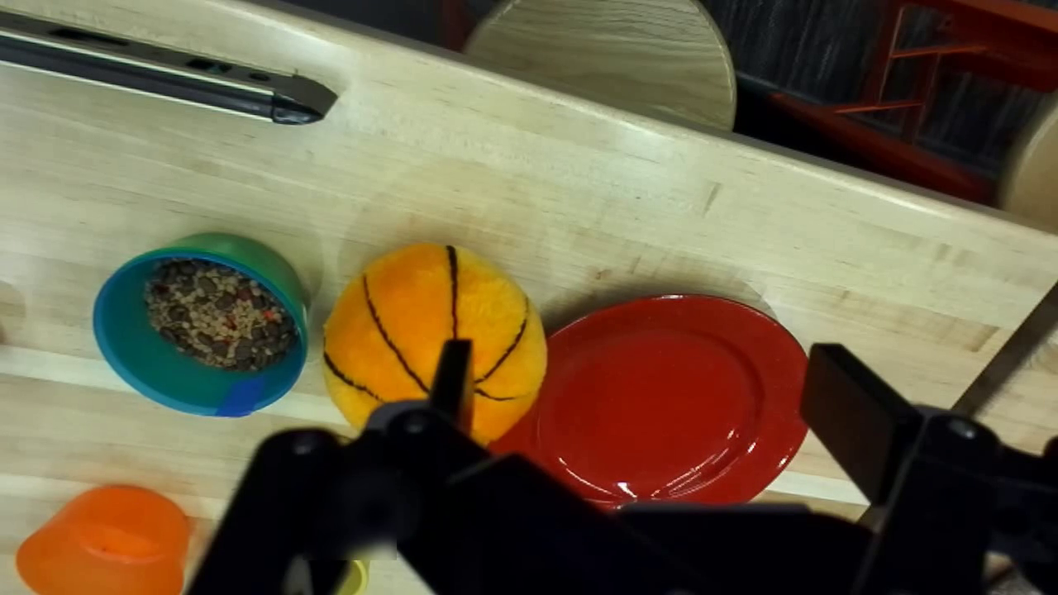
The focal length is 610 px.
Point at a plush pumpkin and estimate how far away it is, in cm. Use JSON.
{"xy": [427, 296], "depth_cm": 34.0}
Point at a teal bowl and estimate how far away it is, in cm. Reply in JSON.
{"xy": [200, 389], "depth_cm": 39.6}
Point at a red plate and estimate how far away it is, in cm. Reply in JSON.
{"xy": [663, 420], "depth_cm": 49.9}
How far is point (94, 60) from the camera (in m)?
0.296
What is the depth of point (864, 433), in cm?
13.3
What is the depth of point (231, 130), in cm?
35.7
